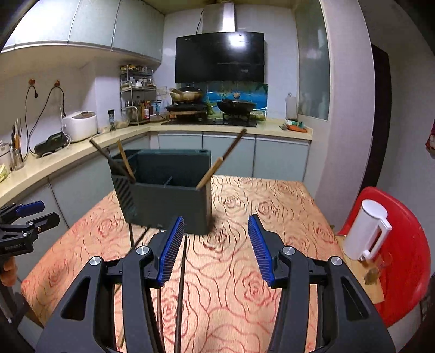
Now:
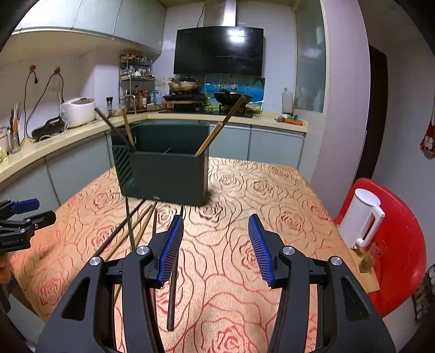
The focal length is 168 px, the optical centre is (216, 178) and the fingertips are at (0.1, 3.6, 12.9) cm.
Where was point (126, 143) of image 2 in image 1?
[125, 174]
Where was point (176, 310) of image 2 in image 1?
[182, 341]
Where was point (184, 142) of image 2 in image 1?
[185, 172]
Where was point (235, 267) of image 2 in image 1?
[237, 299]
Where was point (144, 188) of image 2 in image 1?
[147, 217]
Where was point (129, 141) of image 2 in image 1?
[128, 172]
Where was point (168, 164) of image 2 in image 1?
[169, 195]
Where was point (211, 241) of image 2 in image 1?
[215, 273]
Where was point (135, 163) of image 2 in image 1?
[136, 194]
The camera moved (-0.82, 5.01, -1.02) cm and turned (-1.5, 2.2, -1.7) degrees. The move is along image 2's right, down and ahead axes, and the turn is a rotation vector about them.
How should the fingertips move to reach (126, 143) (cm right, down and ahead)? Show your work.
Same point in image 1: (125, 174)
Lens distortion: too large to triangulate
Depth by eye ~ 29.7 cm
Right of the camera ~ -17.9 cm
Down from the camera ~ -7.0 cm
From the fingertips = (right, down, depth) - fingertips = (-17.9, -7.0, 29.7) - (0.1, 3.6, 12.9) = (-18.0, -10.6, 16.8) cm
If I closed now, would that point be between the fingertips? no
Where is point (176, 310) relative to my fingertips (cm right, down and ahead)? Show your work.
Same point in image 1: (182, 341)
Lens distortion: too large to triangulate
Depth by eye ~ 15.1 cm
Right of the camera ~ -4.8 cm
Down from the camera ~ 16.0 cm
From the fingertips = (right, down, depth) - fingertips = (-4.8, 16.0, 15.1) - (0.1, 3.6, 12.9) = (-4.9, 12.4, 2.2) cm
If I closed now, would that point be between the fingertips? no
